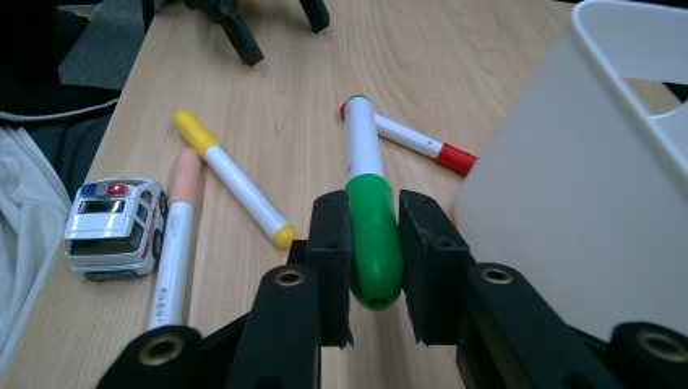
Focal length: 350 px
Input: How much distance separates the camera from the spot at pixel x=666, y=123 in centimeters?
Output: 23.0
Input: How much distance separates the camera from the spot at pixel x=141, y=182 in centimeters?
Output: 20.8
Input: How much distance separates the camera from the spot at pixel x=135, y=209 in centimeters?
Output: 18.5
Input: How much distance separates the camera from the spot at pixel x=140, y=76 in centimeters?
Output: 29.2
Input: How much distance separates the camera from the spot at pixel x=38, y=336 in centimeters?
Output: 17.5
